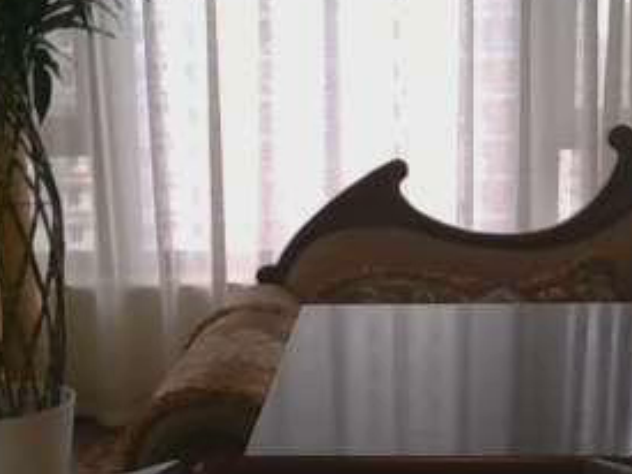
Input: distance camera pixel x=389, y=242
Tell me briefly.
Output: Around 7.1 feet.
Input: What is the depth value of pixel x=58, y=291? Tell me briefly.
Output: Somewhere near 7.1 feet.
Input: Find the distance between pixel x=355, y=31 and pixel x=465, y=208. Tell me briefly.
Output: Roughly 2.1 feet in a straight line.
Input: Of pixel x=180, y=300 and pixel x=525, y=426, which is a longer way from the camera? Tell me briefly.
Output: It's pixel x=180, y=300.
Input: Which of these is closer to the viewer: pixel x=355, y=31 or pixel x=3, y=123? Tell me briefly.
Output: The closer one is pixel x=3, y=123.
Input: Tell me the distance between the camera and pixel x=465, y=208. Tell me briefly.
Output: Estimated at 9.1 feet.
Input: Measure how far pixel x=3, y=123 and pixel x=180, y=300 are from each other. Tell me briefly.
Output: Just about 3.0 feet.
